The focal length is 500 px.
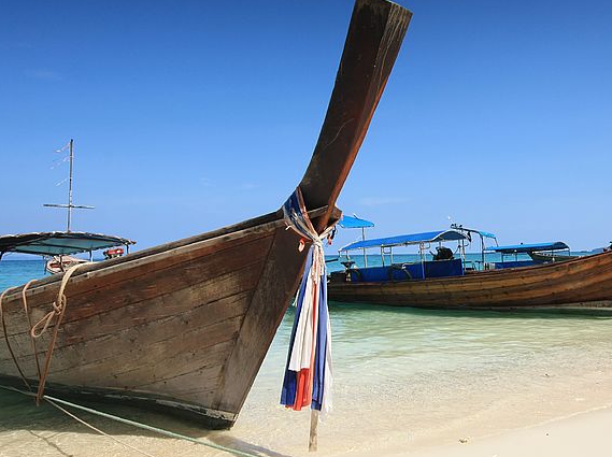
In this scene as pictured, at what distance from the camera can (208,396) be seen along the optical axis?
4.13 m

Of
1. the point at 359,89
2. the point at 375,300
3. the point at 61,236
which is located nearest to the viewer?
the point at 359,89

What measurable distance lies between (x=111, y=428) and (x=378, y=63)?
151 inches

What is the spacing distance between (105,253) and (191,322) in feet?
18.3

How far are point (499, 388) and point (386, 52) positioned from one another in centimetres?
419

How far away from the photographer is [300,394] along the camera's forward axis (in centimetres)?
327

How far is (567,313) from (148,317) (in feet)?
37.5

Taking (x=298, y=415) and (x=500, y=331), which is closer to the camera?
(x=298, y=415)

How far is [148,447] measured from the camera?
4.05 metres

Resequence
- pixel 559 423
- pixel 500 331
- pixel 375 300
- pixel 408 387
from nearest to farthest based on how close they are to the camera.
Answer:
1. pixel 559 423
2. pixel 408 387
3. pixel 500 331
4. pixel 375 300

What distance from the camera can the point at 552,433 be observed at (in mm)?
3606

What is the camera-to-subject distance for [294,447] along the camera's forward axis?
12.9 ft

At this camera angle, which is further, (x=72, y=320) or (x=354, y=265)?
(x=354, y=265)

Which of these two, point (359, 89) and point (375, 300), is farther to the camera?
point (375, 300)

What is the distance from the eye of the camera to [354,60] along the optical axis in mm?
2941

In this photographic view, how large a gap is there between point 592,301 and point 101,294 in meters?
11.7

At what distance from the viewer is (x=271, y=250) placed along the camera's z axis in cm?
359

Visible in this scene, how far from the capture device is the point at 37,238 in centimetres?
854

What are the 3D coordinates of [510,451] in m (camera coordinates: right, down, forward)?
(1.41, 1.53, 3.31)

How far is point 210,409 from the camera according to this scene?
4.18 meters

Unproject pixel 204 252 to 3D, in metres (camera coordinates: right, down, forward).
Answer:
(-0.71, 0.17, 3.76)

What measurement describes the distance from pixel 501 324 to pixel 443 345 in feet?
10.5

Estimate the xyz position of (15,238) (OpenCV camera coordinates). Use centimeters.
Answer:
(-443, 15, 847)
